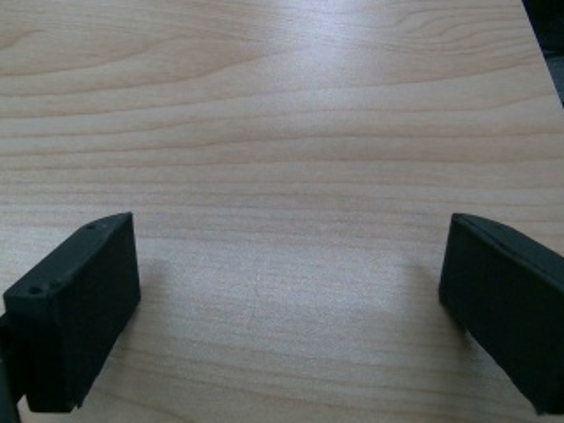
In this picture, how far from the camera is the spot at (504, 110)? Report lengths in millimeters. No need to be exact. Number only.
140
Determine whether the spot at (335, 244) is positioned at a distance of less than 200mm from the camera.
yes
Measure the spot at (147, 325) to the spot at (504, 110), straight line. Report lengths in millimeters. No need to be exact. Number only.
138
